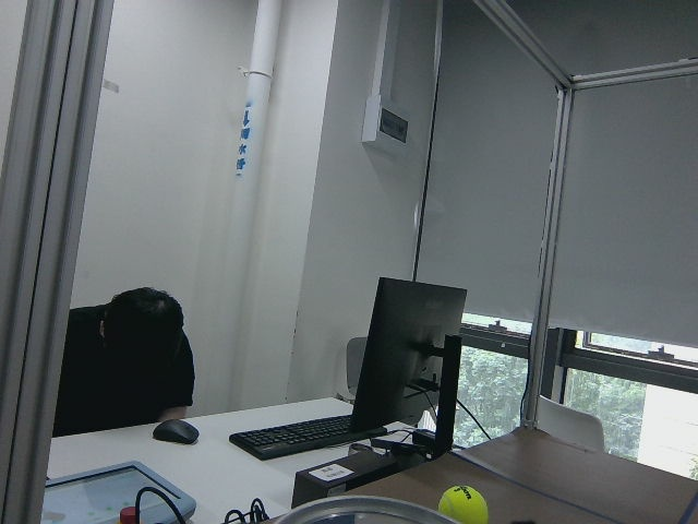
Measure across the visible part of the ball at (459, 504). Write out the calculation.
True span ≈ 6.5 cm
Edge pixels: (438, 504), (485, 504)
Apparent span = 485 − 438 = 47 px
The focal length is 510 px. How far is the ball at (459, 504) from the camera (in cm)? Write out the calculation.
Distance from the camera = focal length × true span ÷ apparent span = 510 × 6.5 ÷ 47 = 70.5 cm
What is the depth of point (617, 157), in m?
2.553
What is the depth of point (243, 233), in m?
2.616
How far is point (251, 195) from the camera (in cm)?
262.7
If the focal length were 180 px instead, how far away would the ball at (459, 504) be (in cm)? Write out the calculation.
Distance from the camera = focal length × true span ÷ apparent span = 180 × 6.5 ÷ 47 = 24.9 cm
